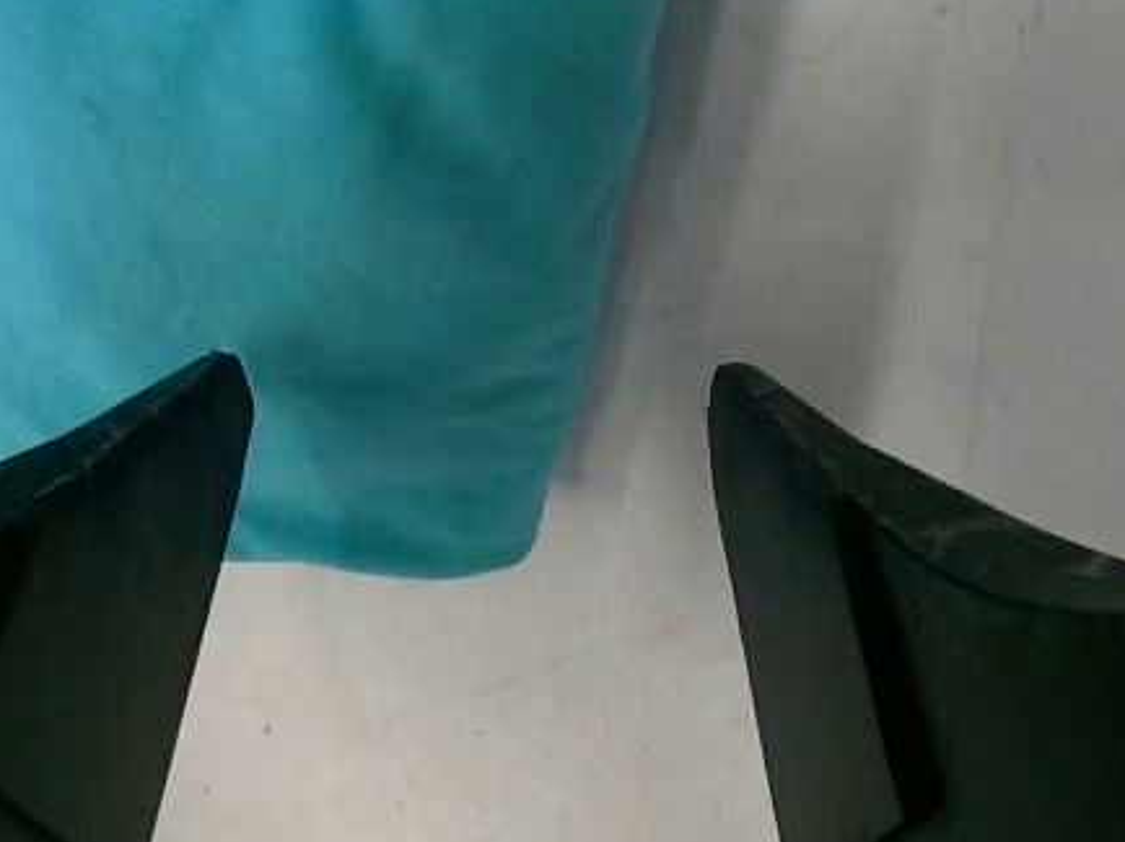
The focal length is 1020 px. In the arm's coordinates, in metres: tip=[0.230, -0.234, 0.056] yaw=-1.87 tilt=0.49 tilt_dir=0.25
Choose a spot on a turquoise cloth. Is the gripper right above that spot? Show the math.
Turquoise cloth: pixel (239, 9)
Going straight down, the gripper lands at: (487, 365)
Error right in the picture ≈ -0.029 m
Error up in the picture ≈ 0.054 m
Picture right, in the arm's axes = (cos(yaw), sin(yaw)) = (cos(-1.87), sin(-1.87)) = (-0.295, -0.956)
Picture up, in the arm's axes = (-sin(yaw), cos(yaw)) = (0.956, -0.295)
Move = error right · picture right + error up · picture up = -0.029 · (-0.295, -0.956) + 0.054 · (0.956, -0.295) = (0.060, 0.012) m
Target = tip + move = (0.230, -0.234) + (0.060, 0.012) = (0.290, -0.222) m
Distance to move = √(0.060² + 0.012²) = 0.061 m
Lined up (within 0.02 m)? 0.061 ≥ 0.02, so no
